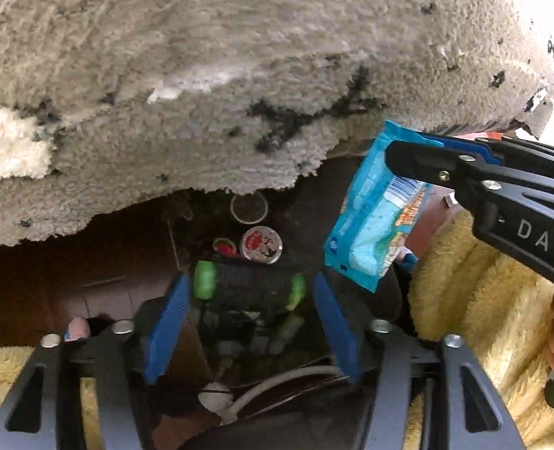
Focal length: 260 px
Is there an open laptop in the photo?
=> No, there is no open laptop in view.
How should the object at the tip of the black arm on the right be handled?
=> Grip gently, without crushing or tearing it
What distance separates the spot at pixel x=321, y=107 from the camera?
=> 14.0 centimeters
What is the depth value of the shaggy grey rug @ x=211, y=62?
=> 8.7 centimeters
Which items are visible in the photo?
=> Shaggy grey fabric, blue packet, fluffy yellow cloth, small round items
